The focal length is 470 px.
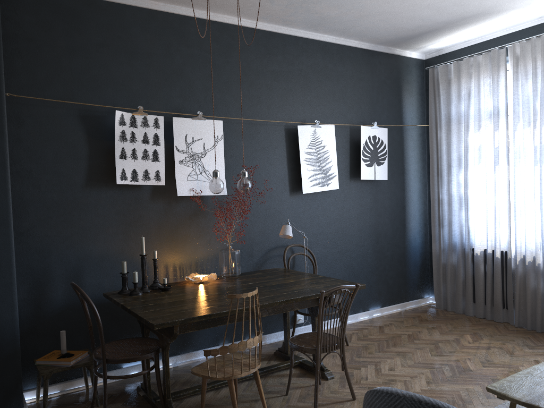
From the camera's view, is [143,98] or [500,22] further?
[500,22]

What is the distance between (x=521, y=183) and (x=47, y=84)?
14.0ft

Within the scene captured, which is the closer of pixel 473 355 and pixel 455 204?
pixel 473 355

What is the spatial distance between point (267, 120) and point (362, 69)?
1466 mm

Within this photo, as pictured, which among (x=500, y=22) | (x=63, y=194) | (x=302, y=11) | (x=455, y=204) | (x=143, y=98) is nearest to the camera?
(x=63, y=194)

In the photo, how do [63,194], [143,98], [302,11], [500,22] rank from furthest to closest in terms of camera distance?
[500,22]
[302,11]
[143,98]
[63,194]

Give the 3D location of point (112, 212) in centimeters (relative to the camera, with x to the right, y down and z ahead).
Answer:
(-125, 1, 368)

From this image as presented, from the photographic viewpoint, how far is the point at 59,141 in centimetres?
346

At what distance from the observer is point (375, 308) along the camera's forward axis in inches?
207

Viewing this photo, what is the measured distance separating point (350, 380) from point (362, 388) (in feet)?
0.85

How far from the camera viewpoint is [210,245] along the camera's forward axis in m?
4.14

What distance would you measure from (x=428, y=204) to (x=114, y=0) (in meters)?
4.05

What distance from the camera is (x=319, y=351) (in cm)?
304

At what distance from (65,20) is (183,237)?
1874 millimetres

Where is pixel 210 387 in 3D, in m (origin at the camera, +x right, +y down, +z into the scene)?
(-0.44, 1.26, 3.37)

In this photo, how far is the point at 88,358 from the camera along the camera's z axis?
329 centimetres

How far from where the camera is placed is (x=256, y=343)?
2.81 metres

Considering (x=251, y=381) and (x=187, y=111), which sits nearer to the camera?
(x=251, y=381)

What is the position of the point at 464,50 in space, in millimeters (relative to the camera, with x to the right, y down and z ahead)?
(2124, -1784, 5210)

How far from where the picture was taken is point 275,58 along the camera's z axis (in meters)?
4.49

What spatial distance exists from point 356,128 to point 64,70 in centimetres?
293

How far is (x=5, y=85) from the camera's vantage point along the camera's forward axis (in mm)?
3268

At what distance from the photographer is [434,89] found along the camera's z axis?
17.5 feet
